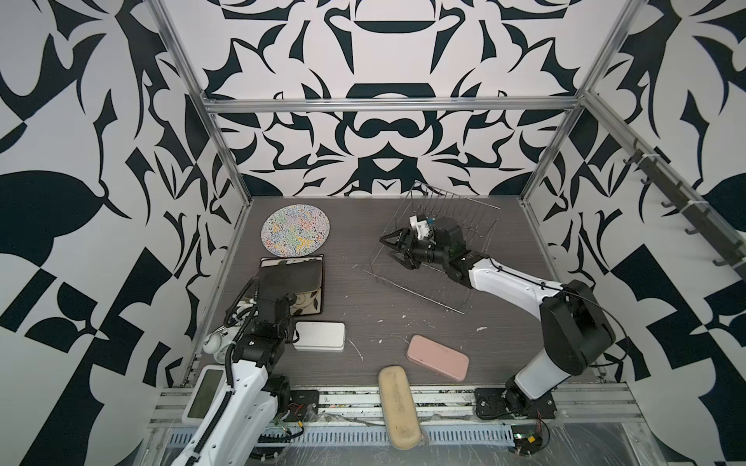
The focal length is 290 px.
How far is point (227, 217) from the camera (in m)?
1.149
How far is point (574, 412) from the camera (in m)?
0.745
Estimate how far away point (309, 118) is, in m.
1.017
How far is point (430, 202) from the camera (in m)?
1.163
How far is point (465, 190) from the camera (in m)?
1.268
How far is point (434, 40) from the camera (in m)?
0.832
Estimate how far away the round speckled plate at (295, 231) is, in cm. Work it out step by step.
Edges: (260, 231), (330, 231)
Real size ≈ 26.3 cm
Size in the image = 330 − 260 = 70 px
Depth = focal length × real size ÷ size in the image = 290 × 26.3 ÷ 70 = 109.0 cm
